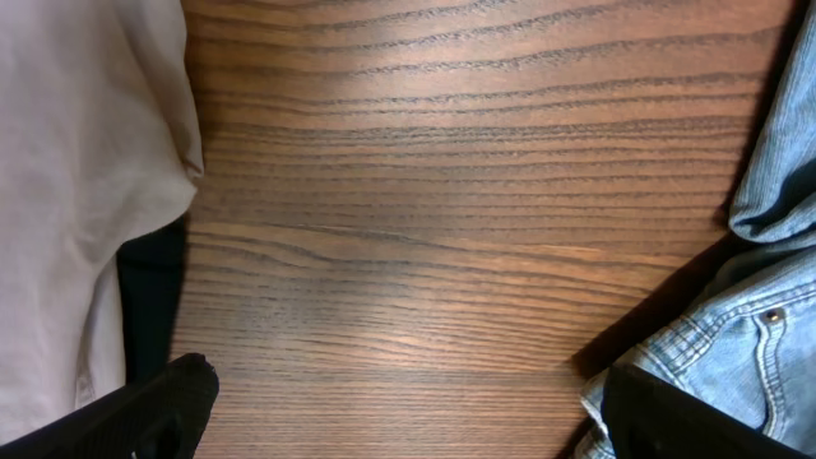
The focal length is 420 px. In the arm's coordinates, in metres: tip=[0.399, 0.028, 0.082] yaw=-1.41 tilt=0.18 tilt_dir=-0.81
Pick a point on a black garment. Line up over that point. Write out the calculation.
Black garment: pixel (151, 254)
Going straight down, the gripper lands at: (377, 237)
Error right in the image ≈ -0.087 m
Error up in the image ≈ 0.000 m
Image right, in the arm's axes = (cos(yaw), sin(yaw)) = (cos(-1.41), sin(-1.41)) = (0.160, -0.987)
Image up, in the arm's axes = (-sin(yaw), cos(yaw)) = (0.987, 0.160)
Move = error right · image right + error up · image up = -0.087 · (0.160, -0.987) + 0.000 · (0.987, 0.160) = (-0.014, 0.086) m
New position = tip + move = (0.399, 0.028) + (-0.014, 0.086) = (0.385, 0.114) m
Distance to move = √((-0.014)² + 0.086²) = 0.087 m
Lined up before moving (within 0.02 m)? 0.087 ≥ 0.02, so no
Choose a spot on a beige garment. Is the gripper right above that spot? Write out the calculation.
Beige garment: pixel (100, 125)
Going straight down, the gripper lands at: (377, 237)
Error right in the image ≈ -0.079 m
Error up in the image ≈ 0.051 m
Image right, in the arm's axes = (cos(yaw), sin(yaw)) = (cos(-1.41), sin(-1.41)) = (0.160, -0.987)
Image up, in the arm's axes = (-sin(yaw), cos(yaw)) = (0.987, 0.160)
Move = error right · image right + error up · image up = -0.079 · (0.160, -0.987) + 0.051 · (0.987, 0.160) = (0.038, 0.086) m
New position = tip + move = (0.399, 0.028) + (0.038, 0.086) = (0.437, 0.114) m
Distance to move = √(0.038² + 0.086²) = 0.094 m
Lined up (within 0.02 m)? 0.094 ≥ 0.02, so no
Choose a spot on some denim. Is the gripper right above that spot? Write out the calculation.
Denim: pixel (732, 352)
Going straight down, the gripper lands at: (377, 237)
Error right in the image ≈ 0.176 m
Error up in the image ≈ -0.063 m
Image right, in the arm's axes = (cos(yaw), sin(yaw)) = (cos(-1.41), sin(-1.41)) = (0.160, -0.987)
Image up, in the arm's axes = (-sin(yaw), cos(yaw)) = (0.987, 0.160)
Move = error right · image right + error up · image up = 0.176 · (0.160, -0.987) + (-0.063) · (0.987, 0.160) = (-0.034, -0.184) m
New position = tip + move = (0.399, 0.028) + (-0.034, -0.184) = (0.365, -0.156) m
Distance to move = √((-0.034)² + (-0.184)²) = 0.187 m
Lined up (within 0.02 m)? 0.187 ≥ 0.02, so no
